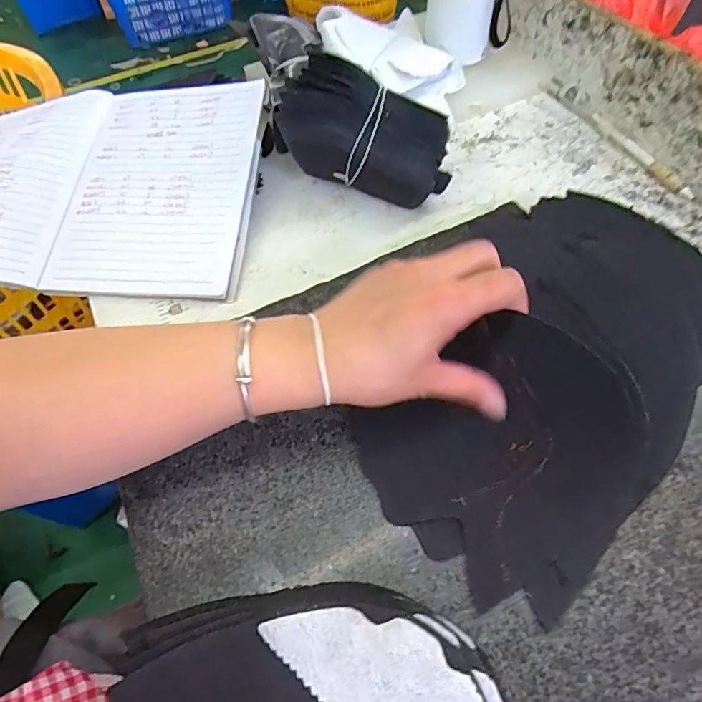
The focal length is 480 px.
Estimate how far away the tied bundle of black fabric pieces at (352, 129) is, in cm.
43.7
